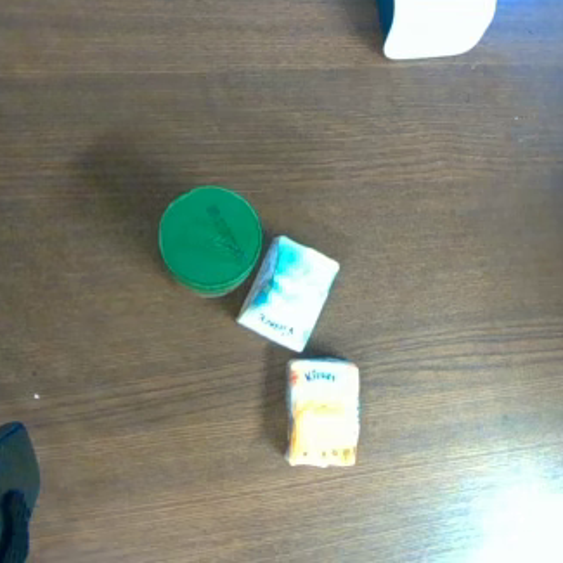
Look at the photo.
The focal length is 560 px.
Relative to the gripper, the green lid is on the left.
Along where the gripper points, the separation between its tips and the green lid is 0.260 metres.
